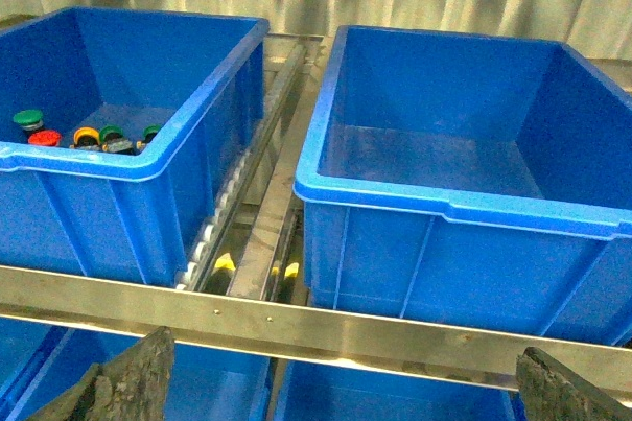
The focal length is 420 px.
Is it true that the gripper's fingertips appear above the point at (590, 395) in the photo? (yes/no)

yes

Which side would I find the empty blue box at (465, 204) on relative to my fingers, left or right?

right

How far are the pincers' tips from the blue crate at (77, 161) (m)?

0.31m

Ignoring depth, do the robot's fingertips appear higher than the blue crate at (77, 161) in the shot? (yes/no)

no

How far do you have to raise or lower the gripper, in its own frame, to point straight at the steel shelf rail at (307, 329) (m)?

0.18m down

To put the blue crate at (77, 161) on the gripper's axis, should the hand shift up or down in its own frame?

down

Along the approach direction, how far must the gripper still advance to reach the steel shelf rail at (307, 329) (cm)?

22cm

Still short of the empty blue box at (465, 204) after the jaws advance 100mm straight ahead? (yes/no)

yes

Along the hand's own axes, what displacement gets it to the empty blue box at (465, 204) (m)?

0.11m right; 0.05m down; 0.20m forward

